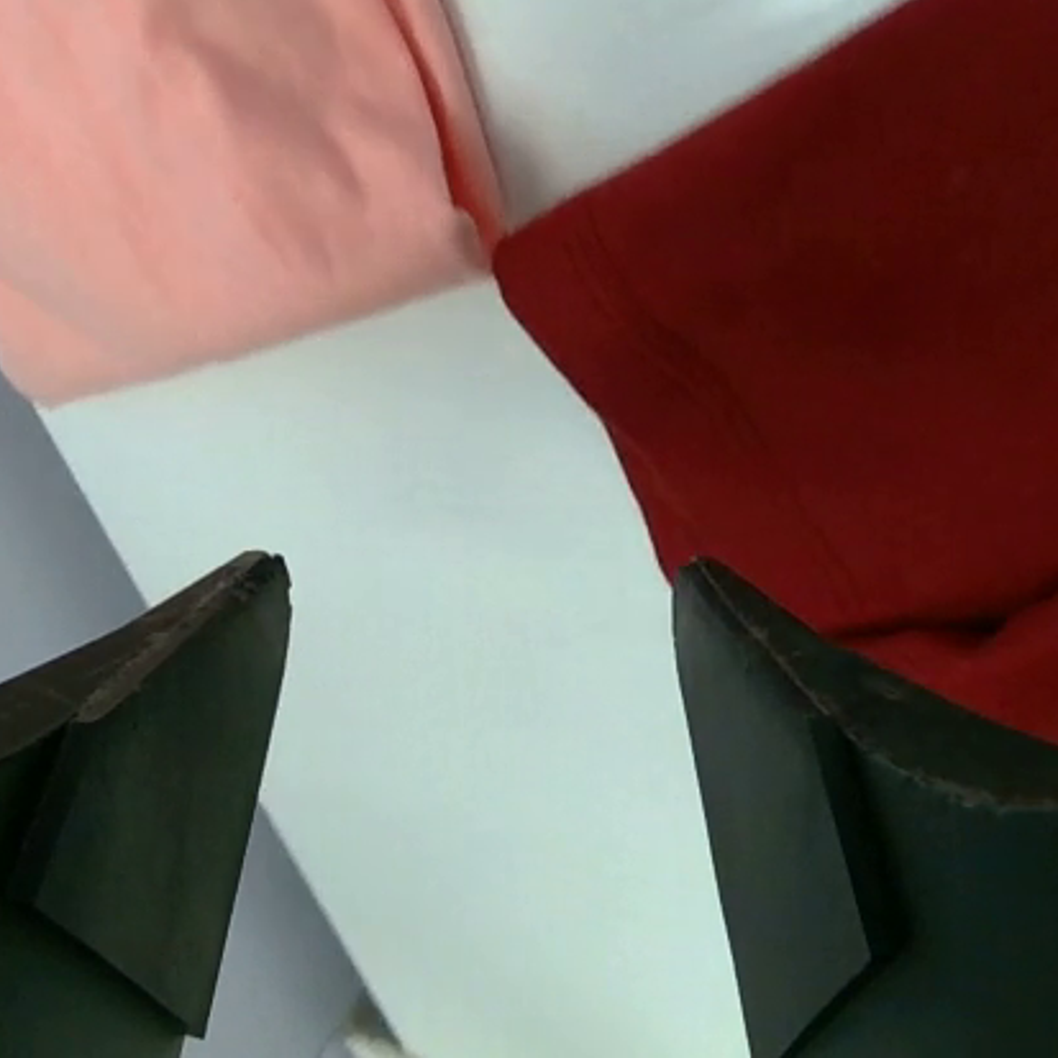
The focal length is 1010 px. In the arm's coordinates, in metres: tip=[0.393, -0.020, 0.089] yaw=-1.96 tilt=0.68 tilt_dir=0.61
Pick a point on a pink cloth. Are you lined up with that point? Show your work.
Pink cloth: pixel (121, 85)
Spot straight below the gripper: (655, 410)
Offset right in the picture ≈ -0.101 m
Offset up in the picture ≈ 0.055 m
Picture right, in the arm's axes = (cos(yaw), sin(yaw)) = (cos(-1.96), sin(-1.96)) = (-0.379, -0.925)
Picture up, in the arm's axes = (-sin(yaw), cos(yaw)) = (0.925, -0.379)
Move = offset right · picture right + offset up · picture up = -0.101 · (-0.379, -0.925) + 0.055 · (0.925, -0.379) = (0.089, 0.073) m
Target = tip + move = (0.393, -0.020) + (0.089, 0.073) = (0.482, 0.053) m
Length of the move = √(0.089² + 0.073²) = 0.115 m
Lined up (within 0.02 m)? 0.115 ≥ 0.02, so no
